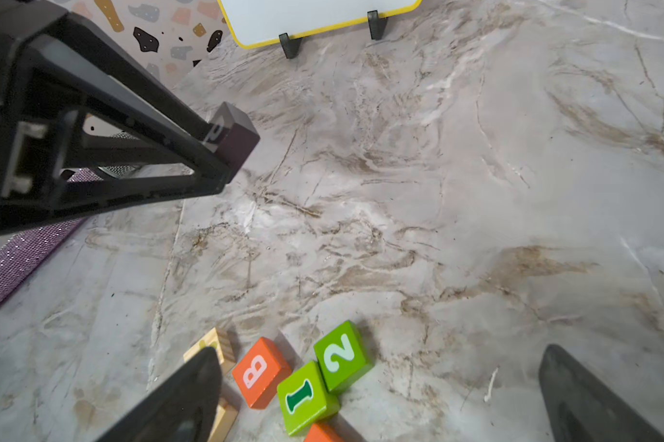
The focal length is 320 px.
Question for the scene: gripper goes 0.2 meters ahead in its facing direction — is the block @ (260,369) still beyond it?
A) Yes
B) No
B
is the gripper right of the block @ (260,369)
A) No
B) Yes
B
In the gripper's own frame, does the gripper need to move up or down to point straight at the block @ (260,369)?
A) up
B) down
B
